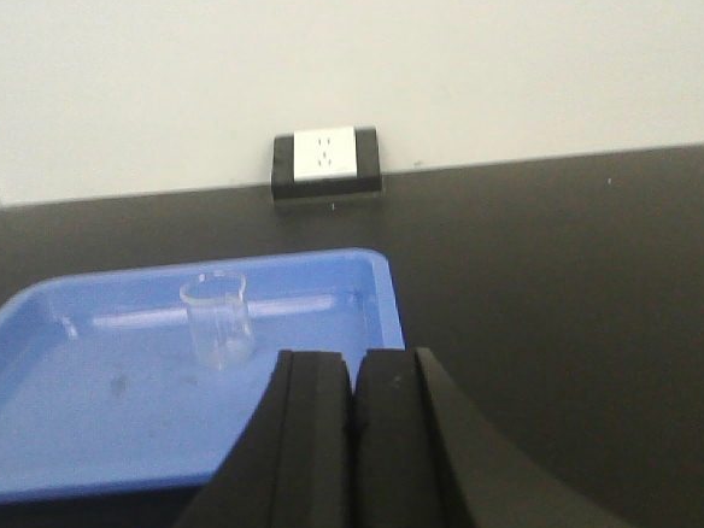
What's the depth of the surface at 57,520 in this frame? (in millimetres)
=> 351
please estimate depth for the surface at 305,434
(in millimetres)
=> 91
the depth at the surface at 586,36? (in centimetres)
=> 80.0
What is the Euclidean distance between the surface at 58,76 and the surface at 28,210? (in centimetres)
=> 20.0
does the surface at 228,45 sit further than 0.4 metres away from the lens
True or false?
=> true
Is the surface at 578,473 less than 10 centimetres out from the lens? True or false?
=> false
